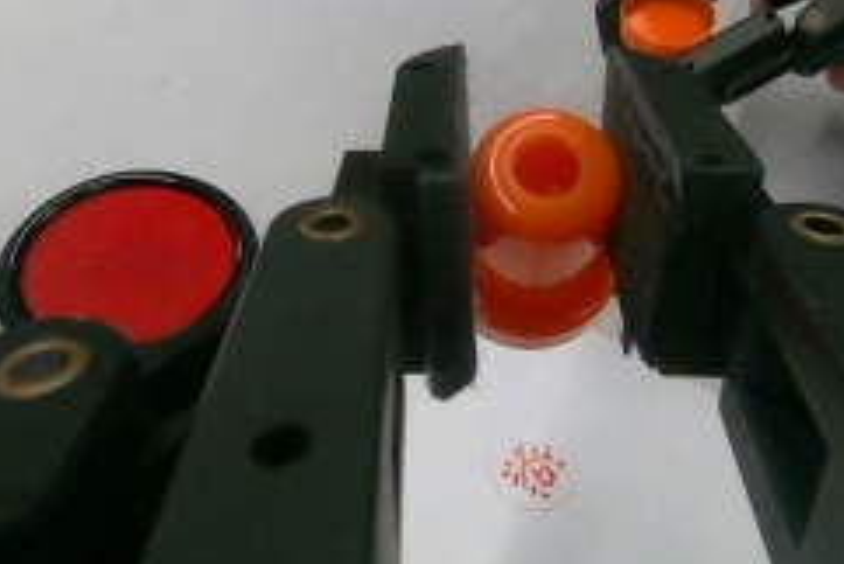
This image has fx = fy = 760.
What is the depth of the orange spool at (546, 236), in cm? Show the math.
Physical size: about 3.2 cm
Edges: (546, 110), (546, 345)
Apparent size = 345 - 110 = 235 px
Depth = focal length * physical size / apparent size = 760 * 3.2 / 235 = 10.3 cm
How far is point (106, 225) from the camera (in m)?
0.22
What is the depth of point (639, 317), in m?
0.09
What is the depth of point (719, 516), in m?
0.20
